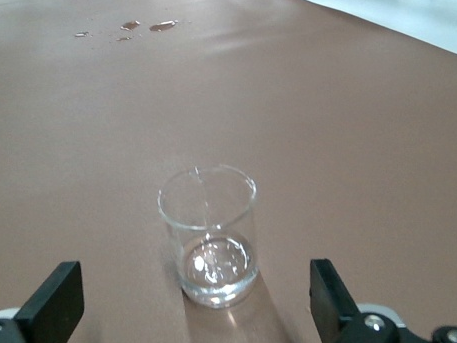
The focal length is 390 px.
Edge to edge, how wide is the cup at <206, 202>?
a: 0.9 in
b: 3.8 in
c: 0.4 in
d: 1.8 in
d

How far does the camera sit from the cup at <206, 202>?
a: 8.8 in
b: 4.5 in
a

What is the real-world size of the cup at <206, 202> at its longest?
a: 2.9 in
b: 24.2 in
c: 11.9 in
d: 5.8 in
a

